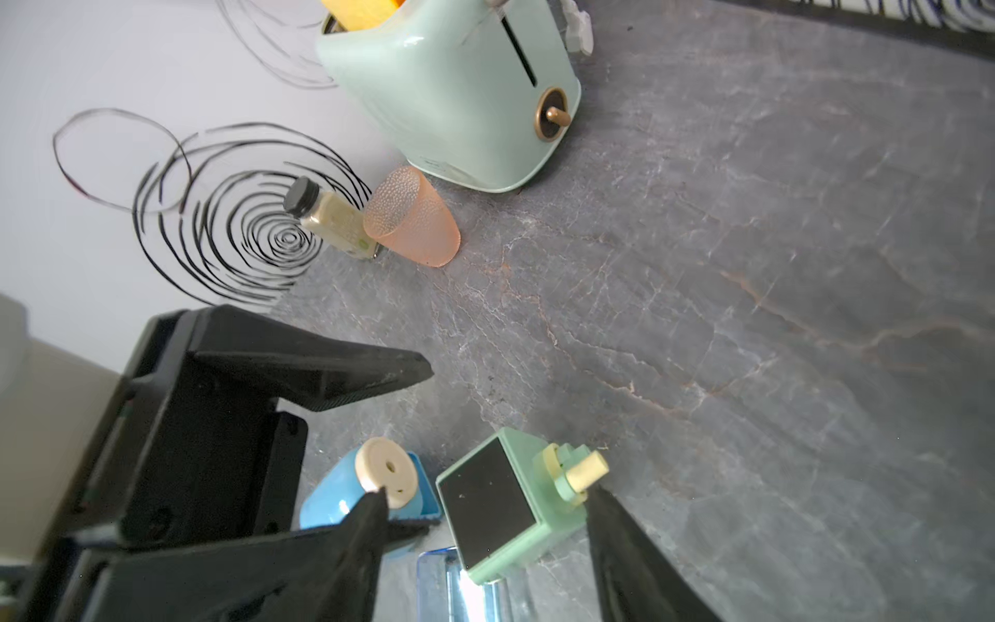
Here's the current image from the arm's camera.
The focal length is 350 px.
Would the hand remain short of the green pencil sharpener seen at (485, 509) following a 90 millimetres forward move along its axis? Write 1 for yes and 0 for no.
0
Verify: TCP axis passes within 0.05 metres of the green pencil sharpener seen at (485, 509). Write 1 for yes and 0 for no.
0
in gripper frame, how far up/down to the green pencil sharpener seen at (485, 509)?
76 millimetres down
